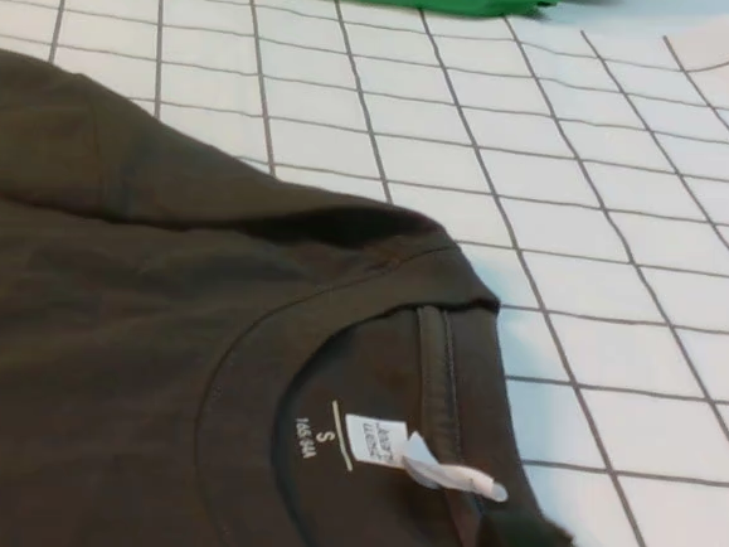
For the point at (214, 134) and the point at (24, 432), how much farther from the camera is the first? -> around 17cm
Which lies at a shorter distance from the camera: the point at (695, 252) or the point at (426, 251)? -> the point at (426, 251)
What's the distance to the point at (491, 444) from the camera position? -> around 35cm
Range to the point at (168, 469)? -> around 31cm
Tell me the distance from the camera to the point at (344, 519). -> around 31cm
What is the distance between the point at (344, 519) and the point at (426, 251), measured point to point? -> around 13cm
